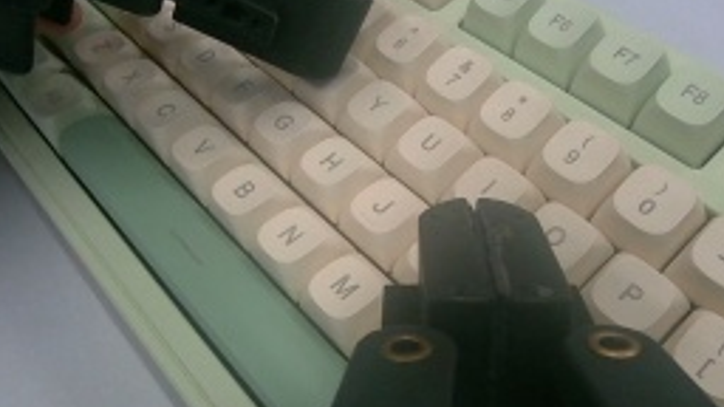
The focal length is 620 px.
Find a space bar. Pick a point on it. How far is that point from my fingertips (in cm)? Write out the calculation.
Where the fingertips would meet: pixel (477, 292), depth ≈ 11.2 cm
Space bar: pixel (281, 360), depth ≈ 12.4 cm
Ahead = object depth - fingertip depth = 12.4 - 11.2 = 1.2 cm
Right of the fingertips ≈ -3.8 cm
Down from the fingertips ≈ 1.4 cm
Straight-line distance = √(ahead² + right² + down²) = √(1.2² + (-3.8)² + 1.4²) = 4.2 cm
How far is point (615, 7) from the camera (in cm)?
21.3
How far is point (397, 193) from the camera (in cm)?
13.9
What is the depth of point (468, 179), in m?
0.138
